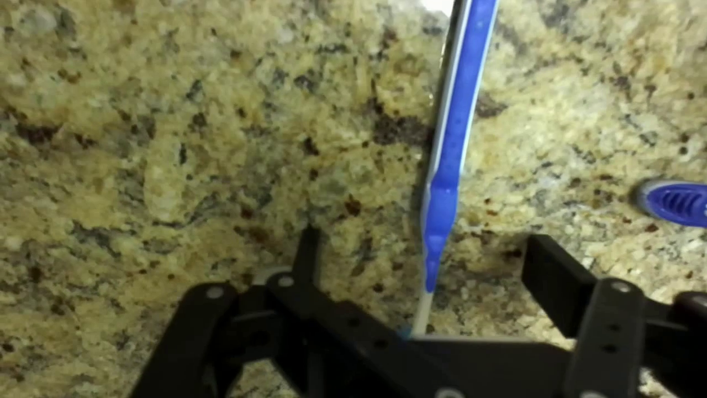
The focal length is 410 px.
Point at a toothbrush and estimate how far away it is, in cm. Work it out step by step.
Position in the image: (455, 121)
Opposite edges: (430, 162), (461, 169)
Size in the image = sqrt((461 - 430)^2 + (169 - 162)^2) = 32 px
True size: about 1.1 cm
Depth = focal length * true size / size in the image = 410 * 1.1 / 32 = 14.1 cm
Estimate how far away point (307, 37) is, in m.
0.13
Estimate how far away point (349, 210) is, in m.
0.15
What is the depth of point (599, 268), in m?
0.17
